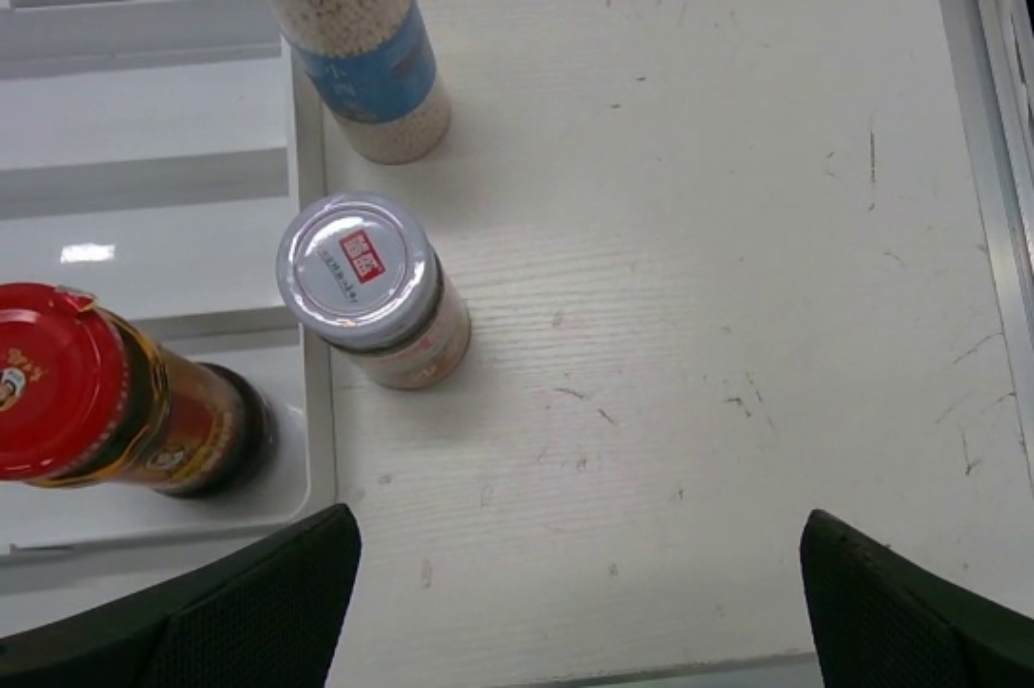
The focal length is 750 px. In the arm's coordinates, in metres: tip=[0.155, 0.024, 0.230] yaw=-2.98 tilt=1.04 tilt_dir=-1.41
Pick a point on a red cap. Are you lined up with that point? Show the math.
Red cap: at (61, 348)
Spot straight below the gripper: (592, 545)
Error right in the image ≈ -0.170 m
Error up in the image ≈ 0.058 m
Image right, in the arm's axes = (cos(yaw), sin(yaw)) = (cos(-2.98), sin(-2.98)) = (-0.987, -0.161)
Image up, in the arm's axes = (-sin(yaw), cos(yaw)) = (0.161, -0.987)
Move = error right × image right + error up × image up = -0.170 × (-0.987, -0.161) + 0.058 × (0.161, -0.987) = (0.177, -0.030) m
Target = tip + move = (0.155, 0.024) + (0.177, -0.030) = (0.332, -0.006) m
Length of the move = √(0.177² + (-0.030)²) = 0.180 m
Lined up (within 0.02 m)? 0.180 ≥ 0.02, so no
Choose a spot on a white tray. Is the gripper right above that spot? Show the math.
White tray: at (162, 120)
Spot straight below the gripper: (592, 545)
Error right in the image ≈ -0.231 m
Error up in the image ≈ 0.220 m
Image right, in the arm's axes = (cos(yaw), sin(yaw)) = (cos(-2.98), sin(-2.98)) = (-0.987, -0.161)
Image up, in the arm's axes = (-sin(yaw), cos(yaw)) = (0.161, -0.987)
Move = error right × image right + error up × image up = -0.231 × (-0.987, -0.161) + 0.220 × (0.161, -0.987) = (0.263, -0.180) m
Target = tip + move = (0.155, 0.024) + (0.263, -0.180) = (0.418, -0.156) m
Length of the move = √(0.263² + (-0.180)²) = 0.319 m
Lined up (within 0.02 m)? 0.319 ≥ 0.02, so no
